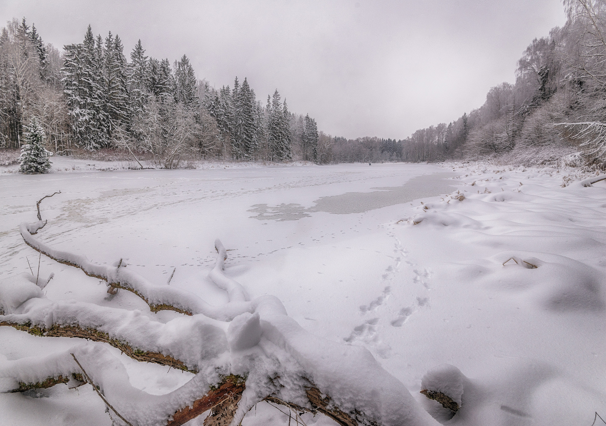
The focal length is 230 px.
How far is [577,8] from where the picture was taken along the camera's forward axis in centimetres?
939

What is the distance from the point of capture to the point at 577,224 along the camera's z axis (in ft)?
12.2

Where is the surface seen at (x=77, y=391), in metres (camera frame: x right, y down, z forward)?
(-1.42, 1.12, 1.46)

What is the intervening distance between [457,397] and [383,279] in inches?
68.2

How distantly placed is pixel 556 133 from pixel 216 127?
34707mm

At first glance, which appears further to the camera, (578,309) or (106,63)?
(106,63)

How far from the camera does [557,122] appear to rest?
14688 mm

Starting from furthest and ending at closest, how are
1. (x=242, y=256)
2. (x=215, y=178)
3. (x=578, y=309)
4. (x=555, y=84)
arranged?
1. (x=555, y=84)
2. (x=215, y=178)
3. (x=242, y=256)
4. (x=578, y=309)

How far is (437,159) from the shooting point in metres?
69.4

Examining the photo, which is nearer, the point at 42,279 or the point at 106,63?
the point at 42,279

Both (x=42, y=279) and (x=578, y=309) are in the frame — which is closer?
(x=578, y=309)

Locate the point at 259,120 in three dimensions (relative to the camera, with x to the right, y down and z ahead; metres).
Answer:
(-8.54, -18.35, 46.25)

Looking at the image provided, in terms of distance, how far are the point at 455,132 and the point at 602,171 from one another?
244ft

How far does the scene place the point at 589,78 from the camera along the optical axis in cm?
1126

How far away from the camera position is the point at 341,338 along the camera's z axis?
6.47 feet

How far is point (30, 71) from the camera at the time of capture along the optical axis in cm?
2509

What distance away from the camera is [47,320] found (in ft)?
4.60

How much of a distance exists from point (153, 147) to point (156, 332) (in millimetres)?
29209

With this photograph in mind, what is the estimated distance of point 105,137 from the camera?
92.5 feet

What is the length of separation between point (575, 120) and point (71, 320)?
17.2m

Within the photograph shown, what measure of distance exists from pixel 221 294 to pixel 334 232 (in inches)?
110

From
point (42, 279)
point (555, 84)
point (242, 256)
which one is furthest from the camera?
point (555, 84)

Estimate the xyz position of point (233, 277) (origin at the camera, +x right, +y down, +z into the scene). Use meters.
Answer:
(-0.92, 0.85, 3.07)
